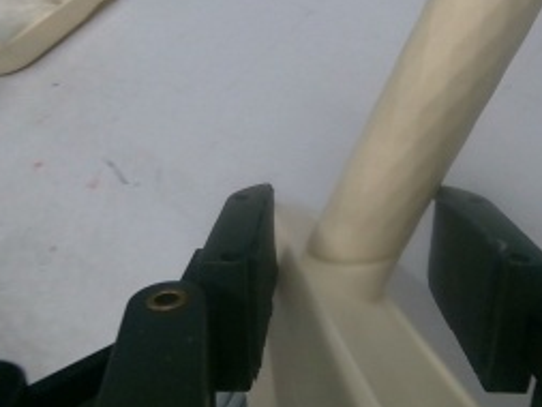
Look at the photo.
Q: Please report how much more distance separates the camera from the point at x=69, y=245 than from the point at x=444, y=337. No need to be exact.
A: 7 centimetres
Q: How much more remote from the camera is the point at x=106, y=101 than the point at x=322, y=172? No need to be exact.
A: 7 centimetres
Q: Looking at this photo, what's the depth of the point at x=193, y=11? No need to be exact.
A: 30 centimetres
